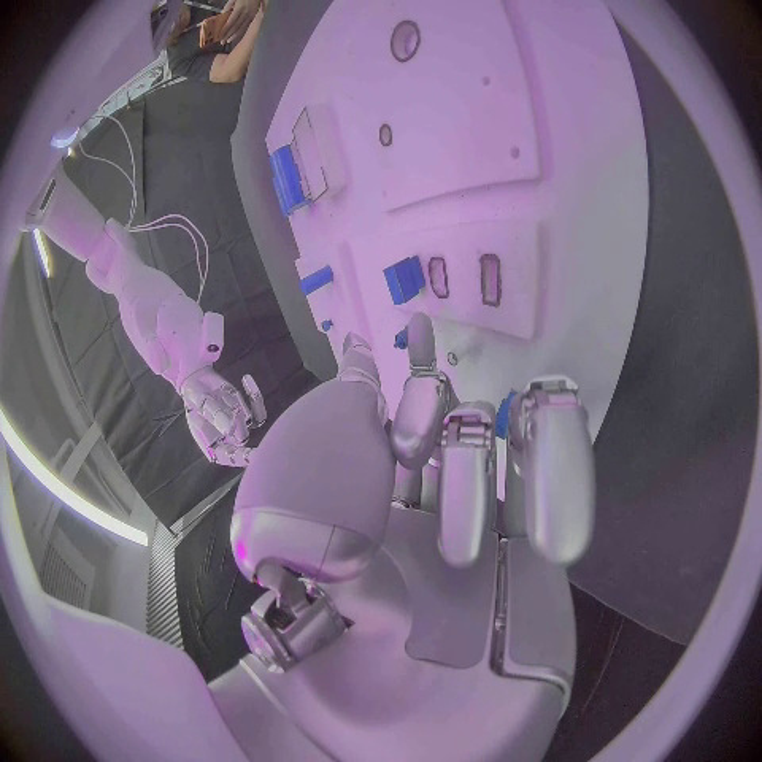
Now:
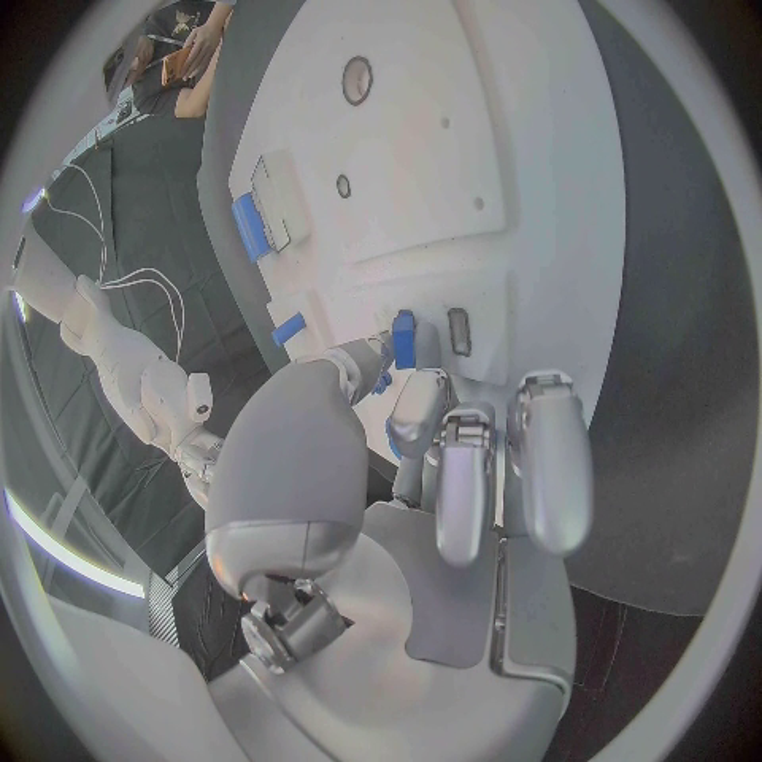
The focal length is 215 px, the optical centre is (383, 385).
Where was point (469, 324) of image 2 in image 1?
[500, 272]
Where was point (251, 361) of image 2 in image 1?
[274, 325]
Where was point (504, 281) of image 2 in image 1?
[536, 229]
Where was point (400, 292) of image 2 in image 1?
[433, 240]
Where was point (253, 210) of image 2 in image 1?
[290, 162]
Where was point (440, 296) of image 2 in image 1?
[473, 242]
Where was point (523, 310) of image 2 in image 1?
[553, 262]
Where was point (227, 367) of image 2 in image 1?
[249, 328]
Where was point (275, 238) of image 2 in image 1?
[311, 188]
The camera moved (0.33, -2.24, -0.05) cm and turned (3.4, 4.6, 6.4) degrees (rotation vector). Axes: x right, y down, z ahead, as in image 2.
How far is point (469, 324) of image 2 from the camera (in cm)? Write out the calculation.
In image 1: (500, 272)
Lens distortion: too large to triangulate
Depth ≈ 10.6 cm
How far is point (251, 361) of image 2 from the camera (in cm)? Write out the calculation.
In image 1: (274, 325)
Lens distortion: too large to triangulate
Depth ≈ 105.2 cm
